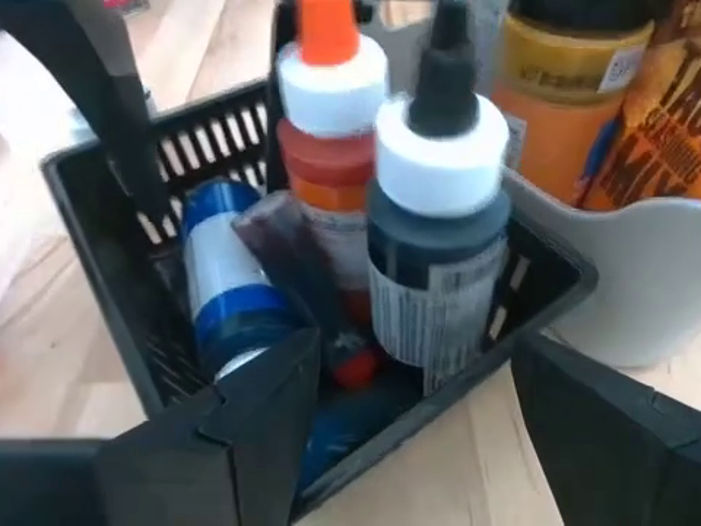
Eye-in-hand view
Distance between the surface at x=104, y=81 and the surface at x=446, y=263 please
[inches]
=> ~4.6 inches
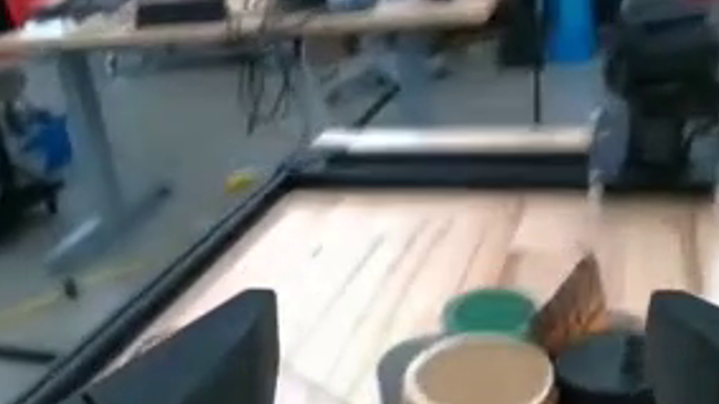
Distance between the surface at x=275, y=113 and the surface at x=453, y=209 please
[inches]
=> ~129.2 inches
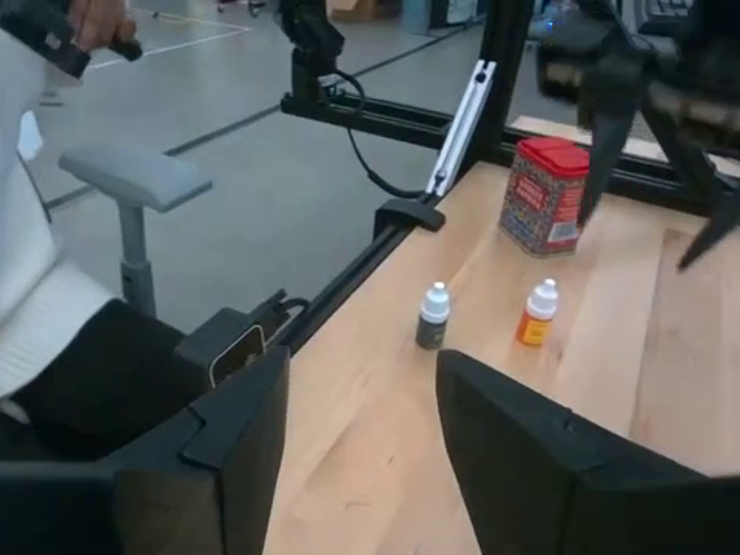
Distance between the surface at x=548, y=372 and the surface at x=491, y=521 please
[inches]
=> ~10.5 inches
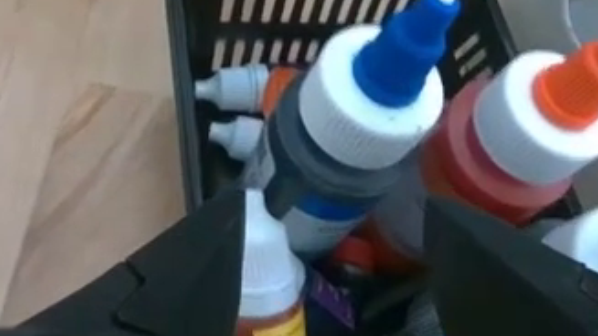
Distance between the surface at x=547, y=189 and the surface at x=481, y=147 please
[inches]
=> ~0.7 inches
